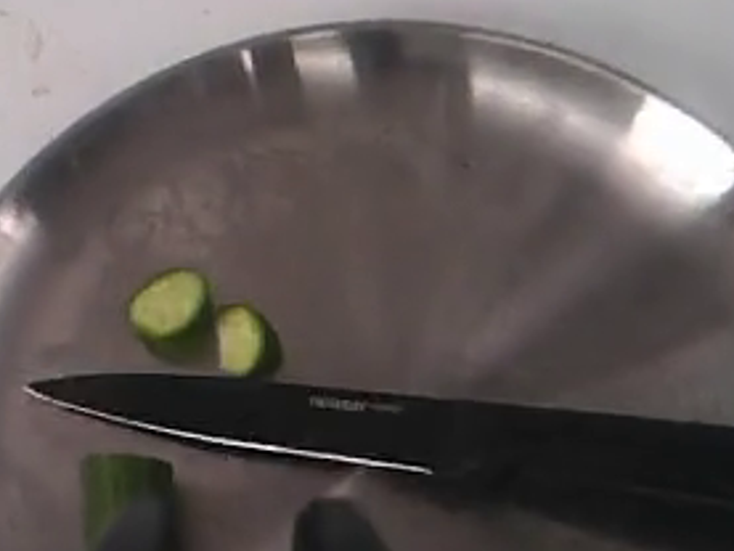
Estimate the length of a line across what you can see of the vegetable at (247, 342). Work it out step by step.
Actual size: about 2.0 cm
Opposite edges: (247, 305), (247, 374)
Size in pixels = 374 - 305 = 69 px
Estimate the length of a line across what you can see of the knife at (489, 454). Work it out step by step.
Actual size: about 2.0 cm
Opposite edges: (487, 483), (495, 404)
Size in pixels = sqrt((495 - 487)^2 + (483 - 404)^2) = 79 px
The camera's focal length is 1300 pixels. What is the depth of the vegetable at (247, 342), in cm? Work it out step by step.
Distance = focal length * actual size / size in pixels = 1300 * 2.0 / 69 = 37.7 cm
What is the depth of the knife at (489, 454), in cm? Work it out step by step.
Distance = focal length * actual size / size in pixels = 1300 * 2.0 / 79 = 32.9 cm
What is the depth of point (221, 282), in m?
0.374
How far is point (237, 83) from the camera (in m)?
0.394
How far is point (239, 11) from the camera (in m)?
0.424
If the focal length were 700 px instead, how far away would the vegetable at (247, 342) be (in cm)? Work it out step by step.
Distance = focal length * actual size / size in pixels = 700 * 2.0 / 69 = 20.3 cm
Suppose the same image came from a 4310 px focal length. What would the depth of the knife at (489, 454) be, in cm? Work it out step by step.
Distance = focal length * actual size / size in pixels = 4310 * 2.0 / 79 = 109.1 cm
